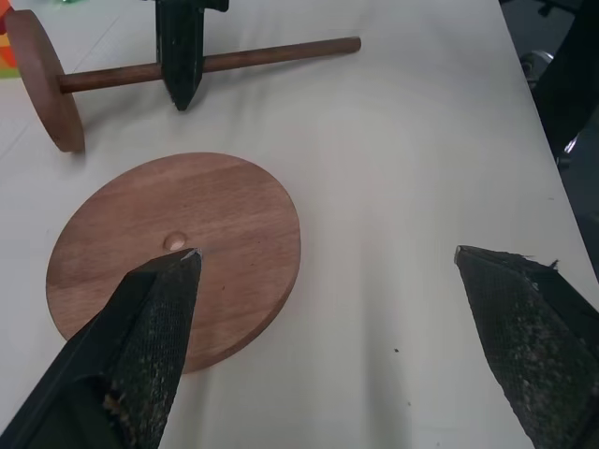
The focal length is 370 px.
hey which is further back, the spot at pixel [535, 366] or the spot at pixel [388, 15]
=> the spot at pixel [388, 15]
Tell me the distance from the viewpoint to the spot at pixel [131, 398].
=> 6.2 cm
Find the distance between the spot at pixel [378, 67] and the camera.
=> 31.0 cm
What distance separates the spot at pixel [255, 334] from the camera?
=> 18.3 cm
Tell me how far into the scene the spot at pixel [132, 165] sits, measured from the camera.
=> 26.6 cm
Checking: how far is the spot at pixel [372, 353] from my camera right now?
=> 17.9 cm
